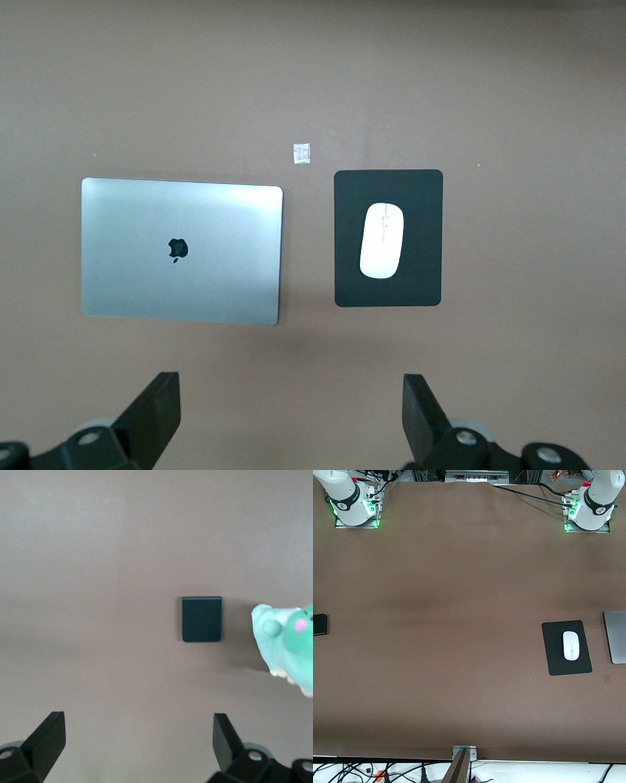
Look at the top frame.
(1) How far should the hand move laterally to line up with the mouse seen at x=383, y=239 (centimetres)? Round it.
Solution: Just about 11 cm to the right.
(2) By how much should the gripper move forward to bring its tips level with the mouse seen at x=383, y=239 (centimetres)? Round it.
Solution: 41 cm in the pointing direction.
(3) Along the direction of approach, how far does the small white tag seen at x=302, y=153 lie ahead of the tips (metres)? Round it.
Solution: That'd be 0.42 m.
